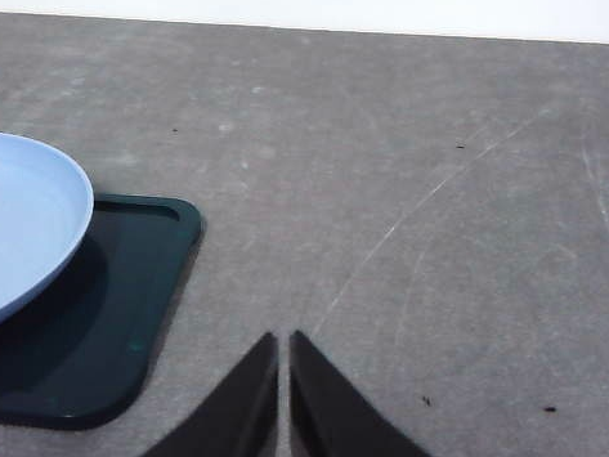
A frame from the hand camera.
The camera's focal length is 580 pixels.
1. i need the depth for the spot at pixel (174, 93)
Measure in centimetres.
roughly 53 cm
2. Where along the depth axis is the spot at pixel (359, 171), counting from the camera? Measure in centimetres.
roughly 43 cm
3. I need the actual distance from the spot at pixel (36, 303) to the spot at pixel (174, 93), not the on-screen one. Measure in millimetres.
roughly 286 mm
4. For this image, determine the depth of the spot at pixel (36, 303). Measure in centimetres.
roughly 29 cm
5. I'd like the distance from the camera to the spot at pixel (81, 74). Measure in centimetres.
roughly 55 cm
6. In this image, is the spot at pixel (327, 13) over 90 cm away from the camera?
no
